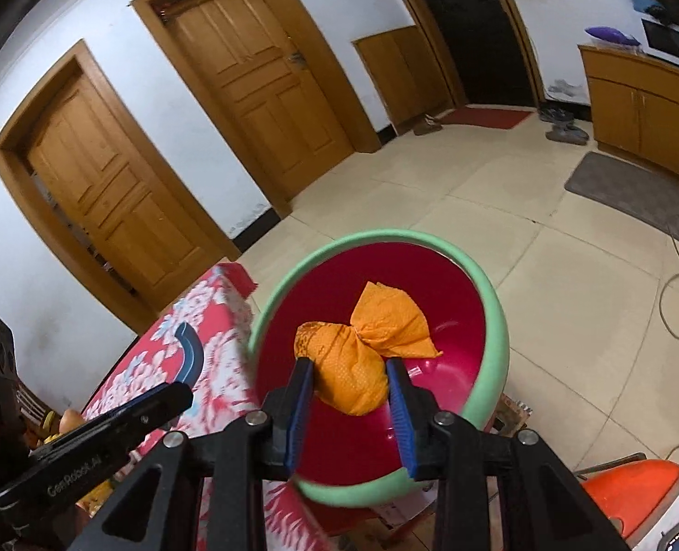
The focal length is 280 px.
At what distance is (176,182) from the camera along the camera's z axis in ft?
4.794

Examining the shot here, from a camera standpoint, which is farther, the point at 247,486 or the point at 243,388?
the point at 243,388

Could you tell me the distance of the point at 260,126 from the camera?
5.826 feet

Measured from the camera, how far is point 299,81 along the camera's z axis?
70.18 inches

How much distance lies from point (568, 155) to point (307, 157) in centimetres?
178.7

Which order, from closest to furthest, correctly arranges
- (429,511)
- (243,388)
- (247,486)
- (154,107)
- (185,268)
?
(247,486) < (243,388) < (429,511) < (154,107) < (185,268)

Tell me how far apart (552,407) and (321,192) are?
5.923 ft

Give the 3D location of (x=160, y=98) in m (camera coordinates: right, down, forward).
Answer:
(-1.061, -1.068, 1.189)

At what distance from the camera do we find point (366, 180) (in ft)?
5.680

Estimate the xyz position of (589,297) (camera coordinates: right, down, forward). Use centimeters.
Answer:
(71.0, 4.7, 57.3)

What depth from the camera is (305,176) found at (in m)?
2.108

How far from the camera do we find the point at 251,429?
0.067 meters

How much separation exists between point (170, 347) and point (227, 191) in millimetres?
1547

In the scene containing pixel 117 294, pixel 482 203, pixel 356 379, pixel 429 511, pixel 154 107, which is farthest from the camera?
pixel 117 294

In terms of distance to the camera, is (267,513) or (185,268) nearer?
(267,513)

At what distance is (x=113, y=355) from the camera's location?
155.9 cm

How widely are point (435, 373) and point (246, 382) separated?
29.1 cm

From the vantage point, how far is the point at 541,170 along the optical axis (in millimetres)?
1032

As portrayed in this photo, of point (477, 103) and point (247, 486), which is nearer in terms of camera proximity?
point (247, 486)

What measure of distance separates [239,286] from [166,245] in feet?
5.718

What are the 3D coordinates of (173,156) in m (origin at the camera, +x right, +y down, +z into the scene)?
(-0.997, -0.732, 1.385)

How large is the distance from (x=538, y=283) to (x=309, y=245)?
1109 millimetres

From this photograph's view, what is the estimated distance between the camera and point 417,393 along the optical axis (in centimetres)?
8.9
